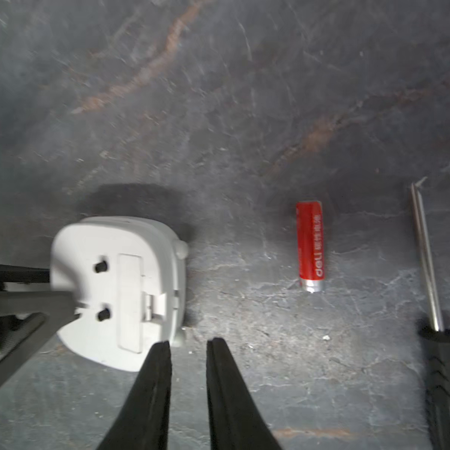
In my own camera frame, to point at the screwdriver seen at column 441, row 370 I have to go down.
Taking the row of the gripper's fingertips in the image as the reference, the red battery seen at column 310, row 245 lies above it.
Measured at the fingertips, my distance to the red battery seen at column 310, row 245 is 0.088 m.
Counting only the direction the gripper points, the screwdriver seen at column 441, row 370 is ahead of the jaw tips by 0.018 m.
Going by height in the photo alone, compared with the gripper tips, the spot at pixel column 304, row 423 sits lower.
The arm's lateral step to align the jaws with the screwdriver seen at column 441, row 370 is 0.124 m to the right.
